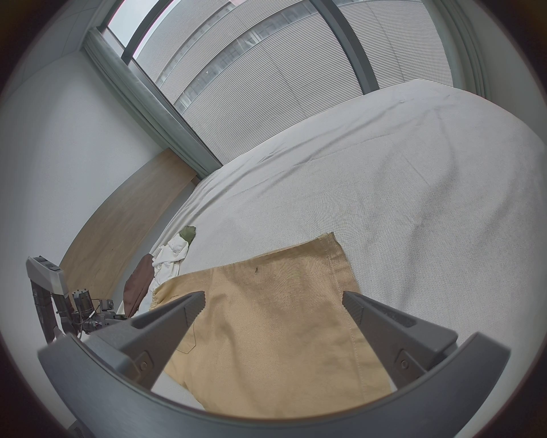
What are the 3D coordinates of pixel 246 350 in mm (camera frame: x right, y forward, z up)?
(-35, 155, -172)

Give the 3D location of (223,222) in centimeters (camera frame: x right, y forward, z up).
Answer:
(-15.2, 44.2, -0.9)

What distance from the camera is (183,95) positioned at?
0.891 metres

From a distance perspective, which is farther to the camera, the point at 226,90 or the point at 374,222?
the point at 226,90

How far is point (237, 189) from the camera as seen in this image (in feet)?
1.820

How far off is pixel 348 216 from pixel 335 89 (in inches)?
41.99

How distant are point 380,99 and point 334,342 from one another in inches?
32.69

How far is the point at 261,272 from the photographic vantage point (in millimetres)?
222

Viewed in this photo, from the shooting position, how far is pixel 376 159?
0.809 ft

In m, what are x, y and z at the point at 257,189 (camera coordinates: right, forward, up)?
(-0.049, 0.456, 0.094)

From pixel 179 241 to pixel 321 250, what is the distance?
0.500m

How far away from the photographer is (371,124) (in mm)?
343

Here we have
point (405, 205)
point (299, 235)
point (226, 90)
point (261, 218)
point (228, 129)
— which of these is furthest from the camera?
point (228, 129)

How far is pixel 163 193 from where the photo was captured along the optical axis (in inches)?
40.16

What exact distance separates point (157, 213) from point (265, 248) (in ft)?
3.601

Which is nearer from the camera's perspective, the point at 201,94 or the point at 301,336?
the point at 301,336

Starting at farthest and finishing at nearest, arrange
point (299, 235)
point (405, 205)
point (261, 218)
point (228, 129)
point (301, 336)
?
1. point (228, 129)
2. point (261, 218)
3. point (299, 235)
4. point (405, 205)
5. point (301, 336)

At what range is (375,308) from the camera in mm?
60

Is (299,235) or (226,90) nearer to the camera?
(299,235)

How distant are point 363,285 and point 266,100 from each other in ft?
3.916

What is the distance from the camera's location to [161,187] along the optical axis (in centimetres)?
101.8

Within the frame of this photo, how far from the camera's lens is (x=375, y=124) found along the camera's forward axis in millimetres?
329

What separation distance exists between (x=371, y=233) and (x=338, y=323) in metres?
0.116
